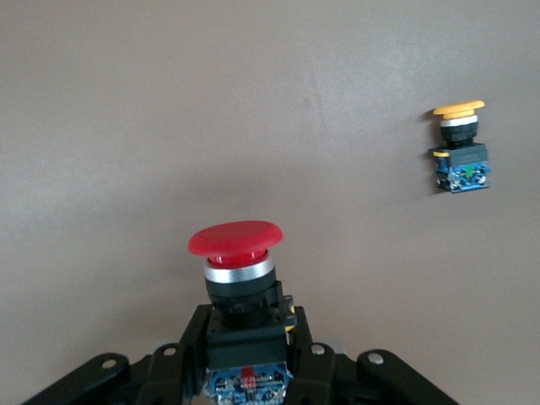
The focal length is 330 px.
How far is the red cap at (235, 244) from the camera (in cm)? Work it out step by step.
True size ≈ 3.7 cm
Edges: (188, 248), (279, 241)
Size in the image = √((279 - 188)² + (248 - 241)²) = 91 px
Depth = focal length · true size / size in the image = 330 · 3.7 / 91 = 13.4 cm
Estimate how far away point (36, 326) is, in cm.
35.2
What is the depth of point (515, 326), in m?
0.338
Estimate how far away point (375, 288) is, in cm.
33.5
